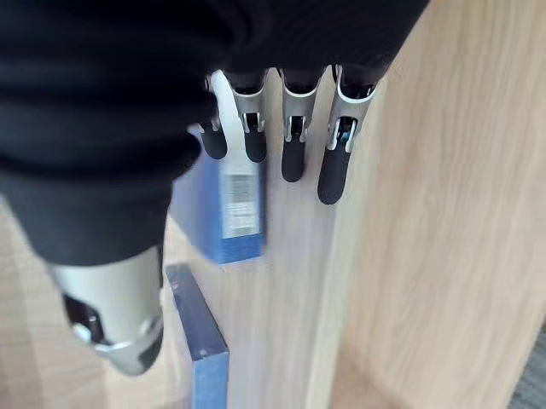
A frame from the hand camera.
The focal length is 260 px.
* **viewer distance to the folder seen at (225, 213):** 6.4 in.
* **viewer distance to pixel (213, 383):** 10.6 in.
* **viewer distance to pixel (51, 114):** 1.5 in.
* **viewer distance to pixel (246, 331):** 9.1 in.
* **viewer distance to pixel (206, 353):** 10.5 in.
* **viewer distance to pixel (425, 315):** 19.0 in.
